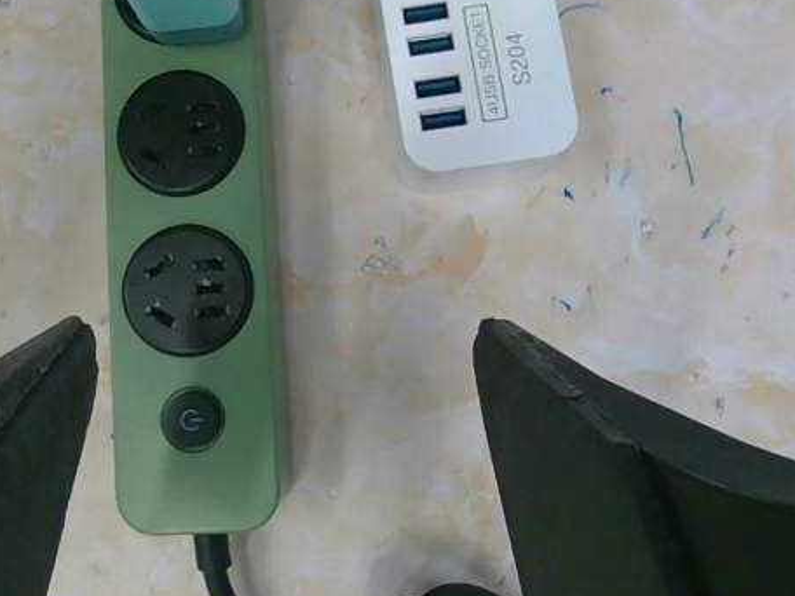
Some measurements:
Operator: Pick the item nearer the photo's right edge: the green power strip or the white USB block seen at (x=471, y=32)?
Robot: the white USB block
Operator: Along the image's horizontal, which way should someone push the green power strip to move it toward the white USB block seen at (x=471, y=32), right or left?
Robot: right
